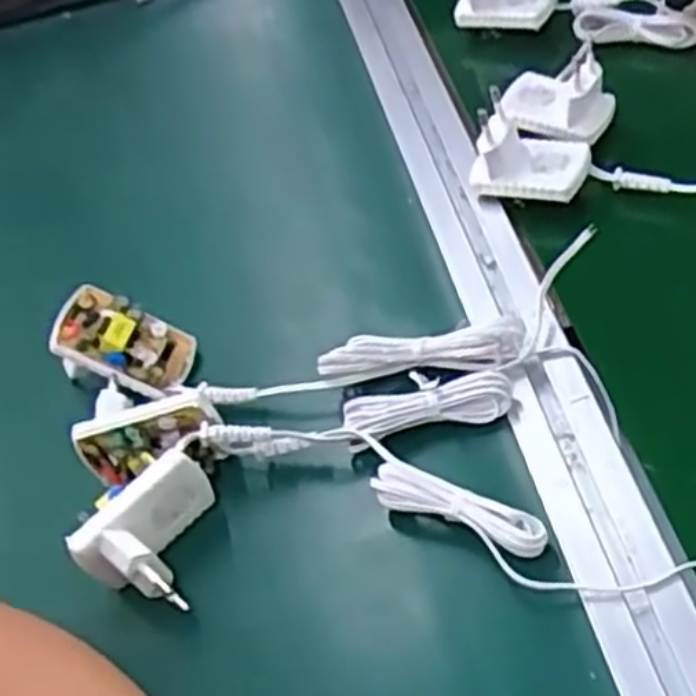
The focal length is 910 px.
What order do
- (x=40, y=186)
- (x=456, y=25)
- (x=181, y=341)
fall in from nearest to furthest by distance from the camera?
(x=181, y=341), (x=456, y=25), (x=40, y=186)

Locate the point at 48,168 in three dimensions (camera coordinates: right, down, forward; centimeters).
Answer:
(-25.9, -15.4, 89.4)

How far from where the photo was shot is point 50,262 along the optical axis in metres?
1.018

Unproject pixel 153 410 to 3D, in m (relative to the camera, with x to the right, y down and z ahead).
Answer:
(-0.083, 0.029, 0.417)

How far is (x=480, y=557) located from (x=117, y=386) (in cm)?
19.6

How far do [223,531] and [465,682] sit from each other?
133 mm

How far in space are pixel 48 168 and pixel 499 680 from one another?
2.301 ft

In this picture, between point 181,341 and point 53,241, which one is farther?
point 53,241

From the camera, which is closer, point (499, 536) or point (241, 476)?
point (499, 536)

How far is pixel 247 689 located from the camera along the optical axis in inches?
14.24

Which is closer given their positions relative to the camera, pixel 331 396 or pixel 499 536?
pixel 499 536

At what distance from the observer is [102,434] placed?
0.418m

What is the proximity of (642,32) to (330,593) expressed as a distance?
15.94 inches

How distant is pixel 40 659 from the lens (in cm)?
31.2

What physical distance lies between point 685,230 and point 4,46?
1.819ft

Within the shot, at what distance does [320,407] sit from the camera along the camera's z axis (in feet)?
1.450

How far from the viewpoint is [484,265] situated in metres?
0.487

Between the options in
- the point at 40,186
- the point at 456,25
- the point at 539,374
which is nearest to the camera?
the point at 539,374

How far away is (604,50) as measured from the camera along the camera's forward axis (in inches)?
22.74

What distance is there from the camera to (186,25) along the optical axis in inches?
30.09

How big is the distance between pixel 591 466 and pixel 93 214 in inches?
26.60

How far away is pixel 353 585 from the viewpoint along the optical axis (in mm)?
379

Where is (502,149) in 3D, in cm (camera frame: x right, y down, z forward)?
(8.2, -10.3, 48.9)
